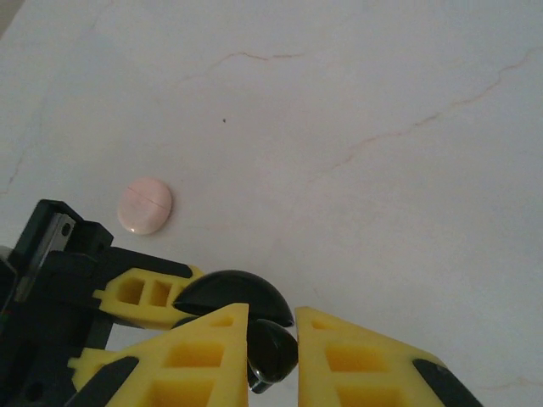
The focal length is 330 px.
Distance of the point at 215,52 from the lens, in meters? approx. 0.32 m
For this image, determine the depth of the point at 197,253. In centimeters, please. approx. 27 cm
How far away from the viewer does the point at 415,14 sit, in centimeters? approx. 26 cm
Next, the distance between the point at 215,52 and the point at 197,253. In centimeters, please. approx. 19 cm
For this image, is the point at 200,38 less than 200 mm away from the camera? nope
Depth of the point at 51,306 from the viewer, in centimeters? approx. 13 cm
